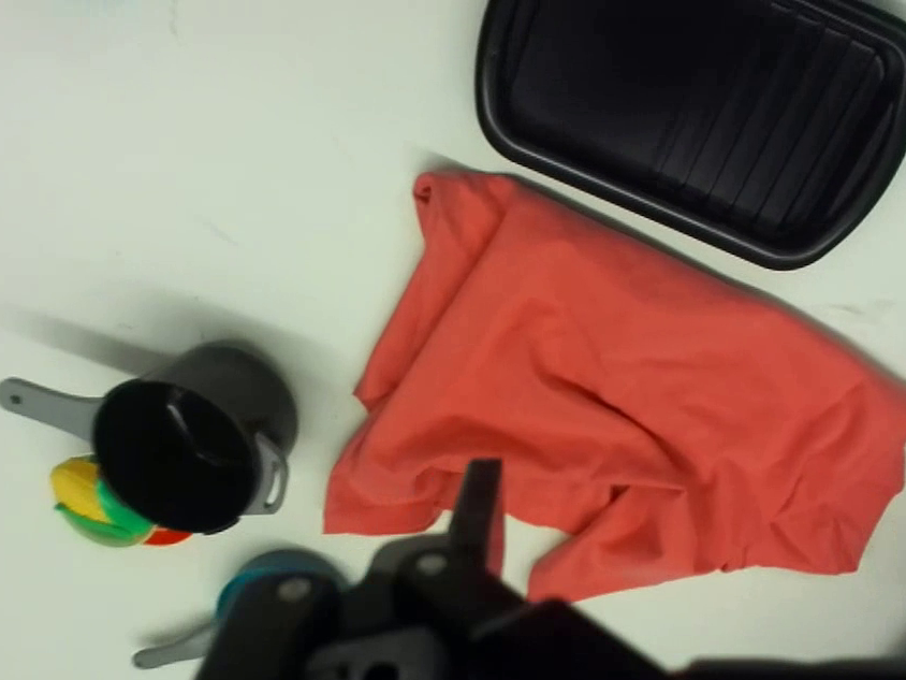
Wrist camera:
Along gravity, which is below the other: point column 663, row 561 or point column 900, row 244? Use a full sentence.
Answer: The one that's lower is point column 900, row 244.
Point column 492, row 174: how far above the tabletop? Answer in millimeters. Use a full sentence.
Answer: Point column 492, row 174 is 0 mm above the tabletop.
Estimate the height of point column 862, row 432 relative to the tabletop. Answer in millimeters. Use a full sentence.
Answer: Measured up from the tabletop, point column 862, row 432 is at 24 mm.
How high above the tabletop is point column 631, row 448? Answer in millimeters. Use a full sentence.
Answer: Point column 631, row 448 is 19 mm above the tabletop.
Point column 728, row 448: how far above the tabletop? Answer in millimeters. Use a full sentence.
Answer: Measured up from the tabletop, point column 728, row 448 is at 16 mm.
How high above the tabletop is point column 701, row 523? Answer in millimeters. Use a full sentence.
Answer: Relative to the tabletop, the height of point column 701, row 523 is 26 mm.
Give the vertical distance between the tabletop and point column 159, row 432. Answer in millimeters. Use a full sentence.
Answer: Point column 159, row 432 is 33 mm above the tabletop.
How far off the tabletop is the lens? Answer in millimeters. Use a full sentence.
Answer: The camera is 518 mm above the tabletop.
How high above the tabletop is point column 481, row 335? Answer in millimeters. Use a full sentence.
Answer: Measured up from the tabletop, point column 481, row 335 is at 21 mm.
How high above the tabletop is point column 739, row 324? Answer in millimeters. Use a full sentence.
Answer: Measured up from the tabletop, point column 739, row 324 is at 15 mm.
